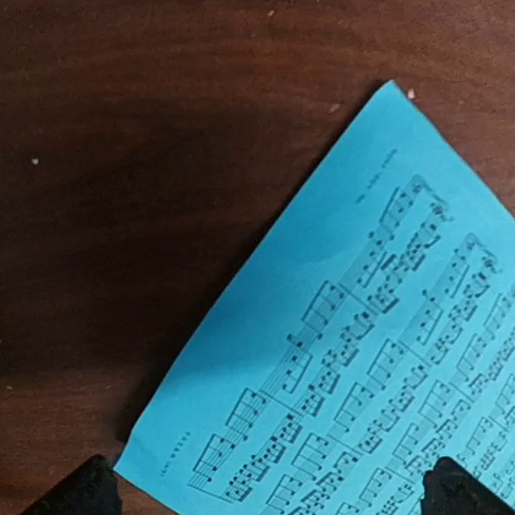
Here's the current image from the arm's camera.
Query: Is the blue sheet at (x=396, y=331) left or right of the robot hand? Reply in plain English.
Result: Right, that's it.
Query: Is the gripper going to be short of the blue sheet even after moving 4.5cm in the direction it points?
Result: Yes.
